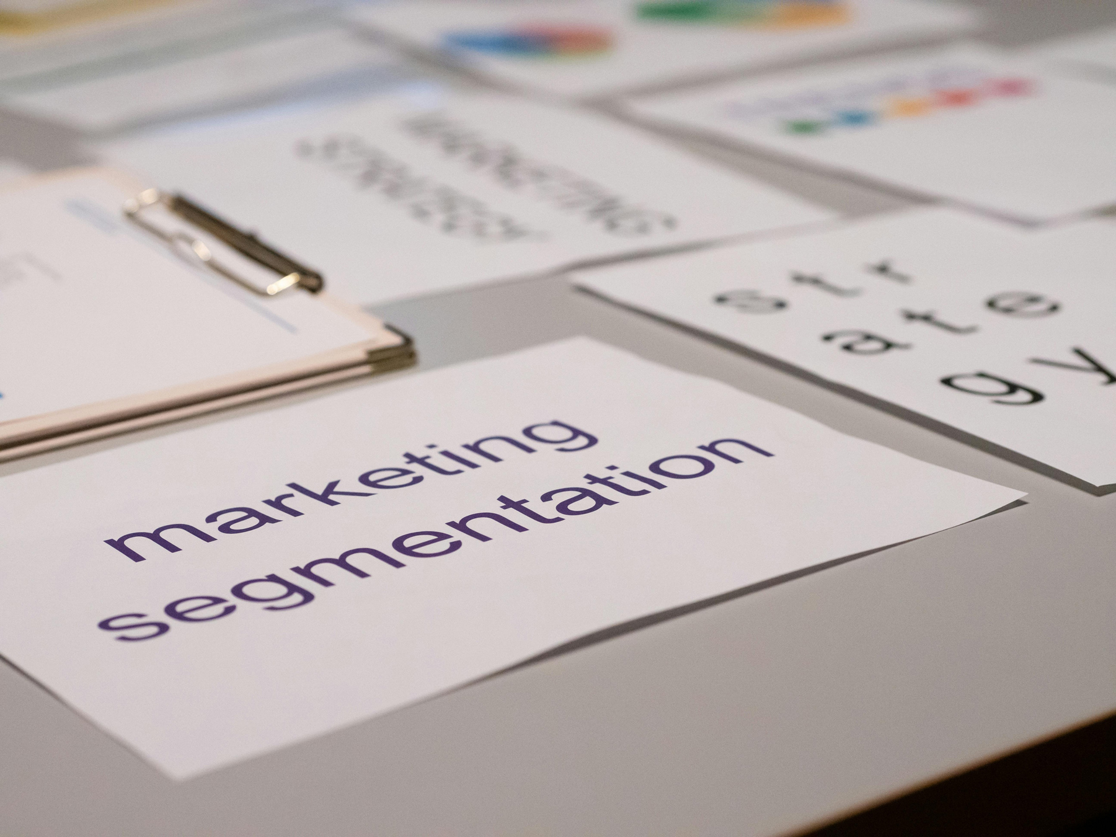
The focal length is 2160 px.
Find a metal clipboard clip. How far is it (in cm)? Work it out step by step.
Position in the image: (224, 235)
Edges: (128, 200), (320, 289)
Apparent span = sqrt((320 - 128)^2 + (289 - 200)^2) = 212 px
Actual span: about 8.0 cm
Depth = focal length * actual span / apparent span = 2160 * 8.0 / 212 = 81.5 cm
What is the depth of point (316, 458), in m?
0.683
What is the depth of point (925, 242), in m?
0.850
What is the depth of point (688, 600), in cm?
61.4
